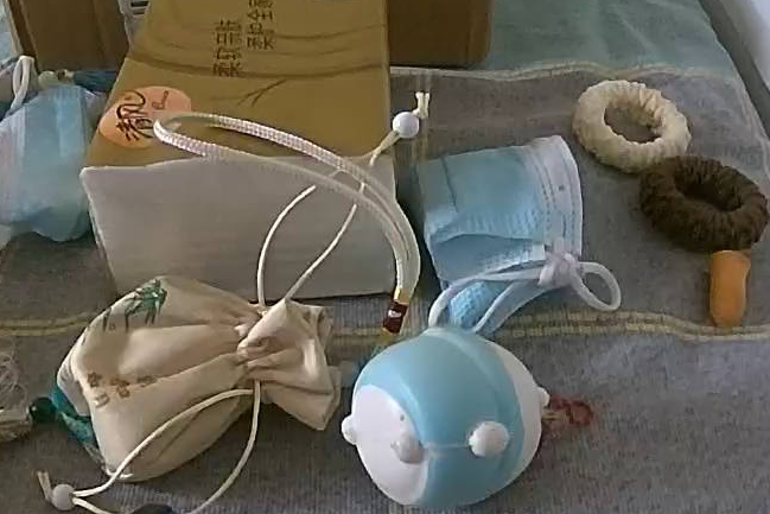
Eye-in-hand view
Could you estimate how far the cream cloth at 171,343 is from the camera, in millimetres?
233 mm from the camera.
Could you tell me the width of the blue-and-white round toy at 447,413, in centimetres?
roughly 4.8 cm
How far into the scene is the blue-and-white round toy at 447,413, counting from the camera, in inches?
Estimated at 8.3 in.
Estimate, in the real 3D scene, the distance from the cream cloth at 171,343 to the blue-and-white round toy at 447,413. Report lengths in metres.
approx 0.081 m
